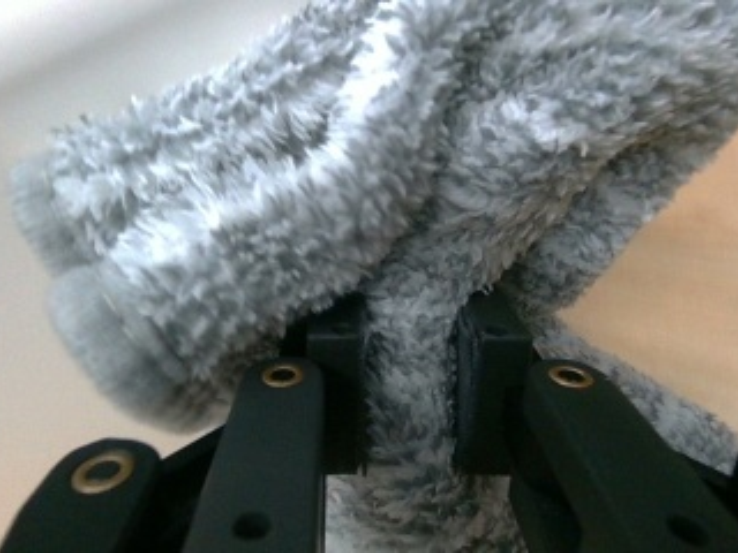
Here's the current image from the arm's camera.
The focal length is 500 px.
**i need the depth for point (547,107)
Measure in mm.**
77 millimeters.

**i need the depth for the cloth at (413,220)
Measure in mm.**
82 millimeters.

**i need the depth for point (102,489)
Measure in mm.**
53 millimeters.

